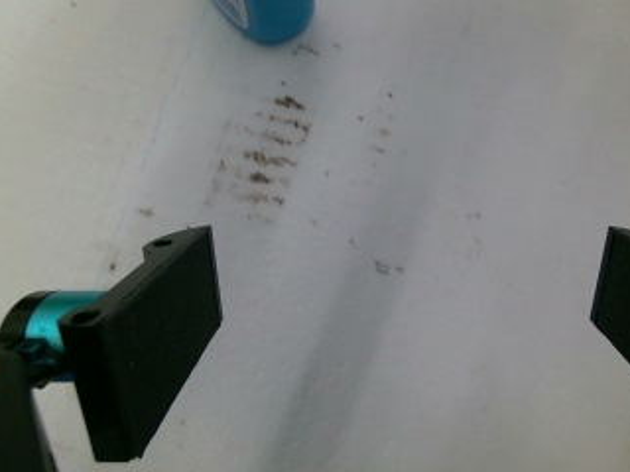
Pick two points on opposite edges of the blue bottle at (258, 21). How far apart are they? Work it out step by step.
Physical size ≈ 4.1 cm
Edges: (231, 21), (308, 21)
Size in pixels = 308 − 231 = 77 px
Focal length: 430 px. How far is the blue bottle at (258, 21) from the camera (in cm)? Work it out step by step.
Depth = focal length × physical size ÷ size in pixels = 430 × 4.1 ÷ 77 = 22.9 cm
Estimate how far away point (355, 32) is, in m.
0.244
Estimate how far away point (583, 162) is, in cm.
24.6
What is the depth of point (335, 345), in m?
0.220
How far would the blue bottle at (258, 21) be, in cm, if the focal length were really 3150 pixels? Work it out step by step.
Depth = focal length × physical size ÷ size in pixels = 3150 × 4.1 ÷ 77 = 167.7 cm
